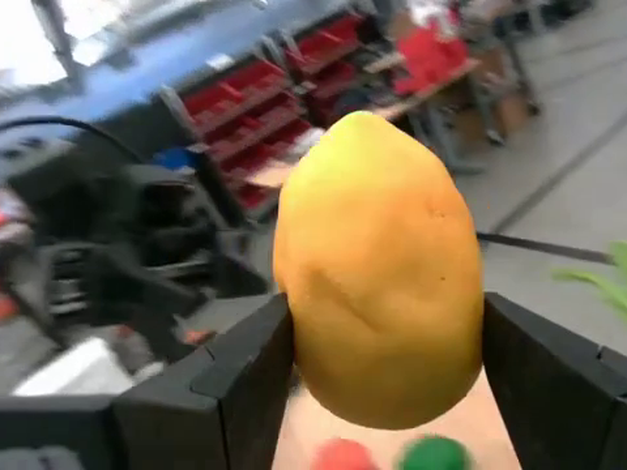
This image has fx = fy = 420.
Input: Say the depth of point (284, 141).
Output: 455.1 cm
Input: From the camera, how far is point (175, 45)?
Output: 454.4 cm
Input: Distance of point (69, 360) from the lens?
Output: 216.3 cm
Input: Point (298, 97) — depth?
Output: 452.3 cm
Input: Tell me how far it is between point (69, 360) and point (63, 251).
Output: 222.1 cm
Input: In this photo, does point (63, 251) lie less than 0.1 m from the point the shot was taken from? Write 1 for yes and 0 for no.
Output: 0
